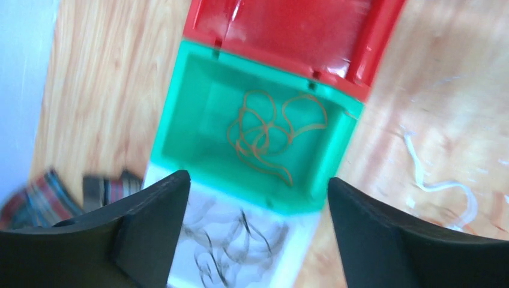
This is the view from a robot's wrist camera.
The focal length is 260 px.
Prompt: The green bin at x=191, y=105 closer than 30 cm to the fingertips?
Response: yes

